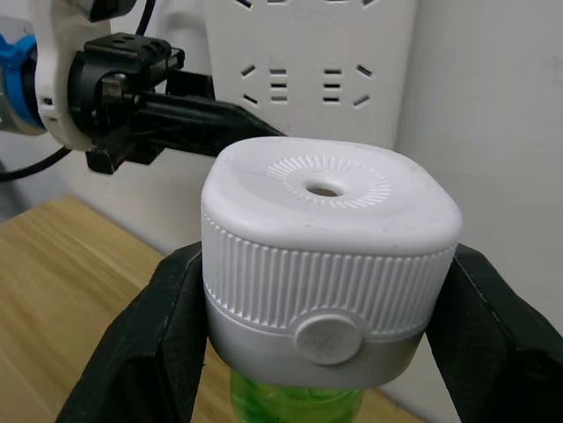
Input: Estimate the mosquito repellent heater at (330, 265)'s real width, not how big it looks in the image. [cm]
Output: I'd estimate 5.1 cm.
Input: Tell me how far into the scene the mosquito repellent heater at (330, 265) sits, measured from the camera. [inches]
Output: Close to 2.4 in.
